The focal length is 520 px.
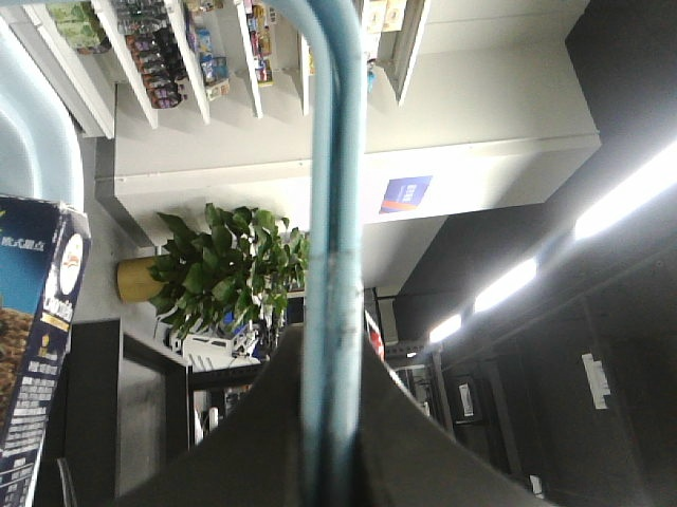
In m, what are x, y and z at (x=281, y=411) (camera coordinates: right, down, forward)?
(-0.006, 0.027, 0.077)

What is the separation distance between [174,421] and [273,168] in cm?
189.1

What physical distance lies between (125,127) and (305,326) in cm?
355.0

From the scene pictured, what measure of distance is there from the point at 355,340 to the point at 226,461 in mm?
36

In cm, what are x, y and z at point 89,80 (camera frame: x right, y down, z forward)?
(-126.2, -79.5, 281.4)

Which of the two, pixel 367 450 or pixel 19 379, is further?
pixel 19 379

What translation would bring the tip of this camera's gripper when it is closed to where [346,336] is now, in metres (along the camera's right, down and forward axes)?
(0.003, -0.011, -0.028)

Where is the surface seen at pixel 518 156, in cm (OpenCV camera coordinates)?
(124.9, -47.1, 340.0)

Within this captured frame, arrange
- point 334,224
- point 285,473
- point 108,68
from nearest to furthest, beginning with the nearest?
point 285,473
point 334,224
point 108,68

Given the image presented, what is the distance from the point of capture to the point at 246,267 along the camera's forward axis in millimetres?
3380

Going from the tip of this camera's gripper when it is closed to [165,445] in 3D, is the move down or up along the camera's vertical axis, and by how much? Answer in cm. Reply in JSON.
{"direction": "down", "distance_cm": 64.4}

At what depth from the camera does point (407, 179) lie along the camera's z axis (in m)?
3.492

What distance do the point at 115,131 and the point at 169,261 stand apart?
892 millimetres

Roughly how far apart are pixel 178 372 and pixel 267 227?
68.81 inches

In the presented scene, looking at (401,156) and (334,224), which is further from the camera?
(401,156)

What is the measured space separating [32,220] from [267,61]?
289.7 cm

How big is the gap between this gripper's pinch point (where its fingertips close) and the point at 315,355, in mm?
28

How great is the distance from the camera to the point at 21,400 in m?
0.226

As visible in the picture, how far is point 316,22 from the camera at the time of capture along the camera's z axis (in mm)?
80

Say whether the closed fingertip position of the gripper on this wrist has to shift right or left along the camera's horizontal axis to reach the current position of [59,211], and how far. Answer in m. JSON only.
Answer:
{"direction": "left", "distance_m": 0.114}

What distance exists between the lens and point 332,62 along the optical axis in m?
0.084

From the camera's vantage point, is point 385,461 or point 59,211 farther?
point 59,211

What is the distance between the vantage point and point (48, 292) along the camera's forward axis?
226 mm

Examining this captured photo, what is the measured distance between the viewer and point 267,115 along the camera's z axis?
11.211ft

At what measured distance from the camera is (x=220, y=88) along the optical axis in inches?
124.32

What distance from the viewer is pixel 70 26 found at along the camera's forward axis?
242.2 cm

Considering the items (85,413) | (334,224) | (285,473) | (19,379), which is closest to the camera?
(285,473)
